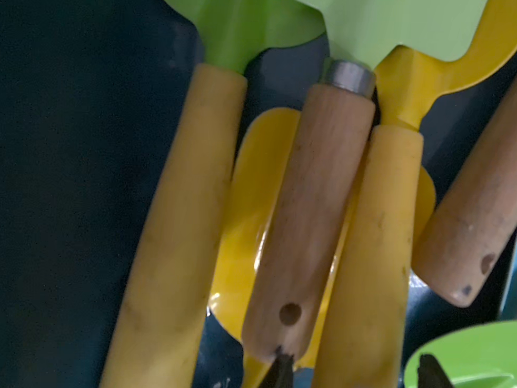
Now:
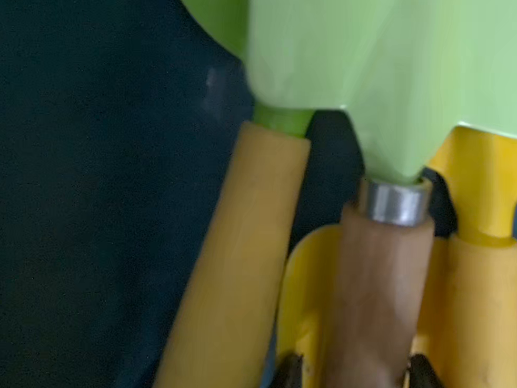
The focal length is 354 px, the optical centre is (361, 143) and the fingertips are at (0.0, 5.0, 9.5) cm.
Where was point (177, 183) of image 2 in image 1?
[155, 122]
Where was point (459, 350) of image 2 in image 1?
[364, 206]
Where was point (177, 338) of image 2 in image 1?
[151, 216]
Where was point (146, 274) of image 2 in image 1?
[130, 187]
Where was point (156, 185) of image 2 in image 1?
[139, 124]
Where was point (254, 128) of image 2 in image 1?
[204, 66]
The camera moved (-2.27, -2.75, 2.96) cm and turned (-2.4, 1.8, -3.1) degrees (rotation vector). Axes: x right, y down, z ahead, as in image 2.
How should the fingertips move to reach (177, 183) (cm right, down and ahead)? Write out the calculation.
In image 1: (155, 122)
Lens distortion: small
With the camera's turn undone = (155, 122) rotated by (2.4, -1.8, 3.1) degrees = (141, 95)
Parallax in y = 95 - 183 = -88 px
Pixels from centre = 95 - 143 = -48 px
Depth = (focal length · move down - pixels from centre · move ahead) / parallax = (354 · (-2.75) - (-48) · 2.96) / (-88) = (-973.5 - (-142.08)) / (-88) = -831.42 / (-88) = 9.4 cm
Right of the camera = (x - centre x) · depth / focal length = (177 - 361) · 9.4 / 354 = -4.9 cm
Down from the camera = (y - centre y) · depth / focal length = (183 - 143) · 9.4 / 354 = 1.1 cm
From the fingertips = (right, down, depth) - fingertips = (-4.9, 1.1, 9.4) - (0.0, 5.0, 9.5) = (-4.9, -3.9, -0.1) cm
If I closed now, would that point be between the fingertips? no
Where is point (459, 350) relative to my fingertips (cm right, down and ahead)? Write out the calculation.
In image 1: (364, 206)
Lens distortion: small
With the camera's turn undone = (364, 206) rotated by (2.4, -1.8, 3.1) degrees = (350, 191)
Parallax in y = 191 - 350 = -159 px
Pixels from centre = 191 - 143 = 48 px
Depth = (focal length · move down - pixels from centre · move ahead) / parallax = (354 · (-2.75) - 48 · 2.96) / (-159) = (-973.5 - 142.08) / (-159) = -1115.58 / (-159) = 7.0 cm
Right of the camera ≈ 2.0 cm
Down from the camera ≈ 3.9 cm
From the fingertips = (right, down, depth) - fingertips = (2.0, 3.9, 7.0) - (0.0, 5.0, 9.5) = (2.0, -1.1, -2.5) cm
If I closed now, would that point be between the fingertips? no
